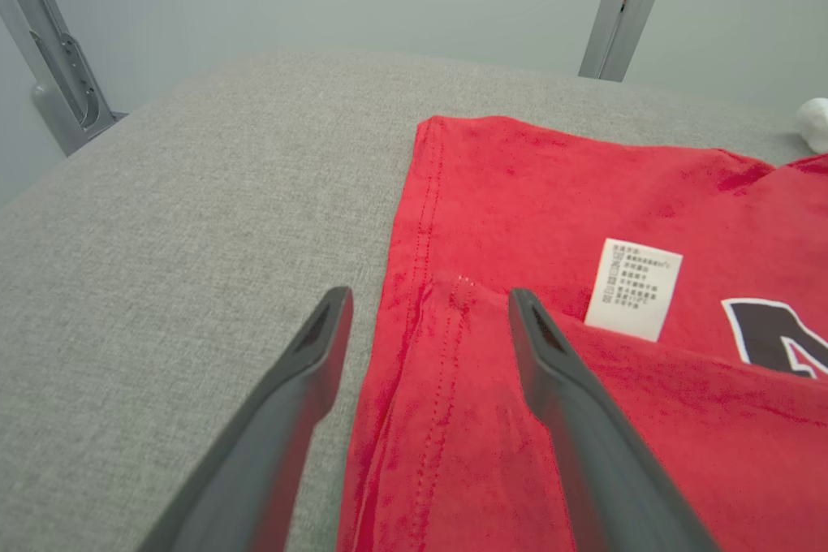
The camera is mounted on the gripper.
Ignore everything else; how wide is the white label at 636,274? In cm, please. 2.6
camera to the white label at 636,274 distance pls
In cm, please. 13.9
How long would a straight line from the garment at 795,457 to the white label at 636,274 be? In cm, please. 7.4
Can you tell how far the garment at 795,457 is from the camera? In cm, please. 11.9
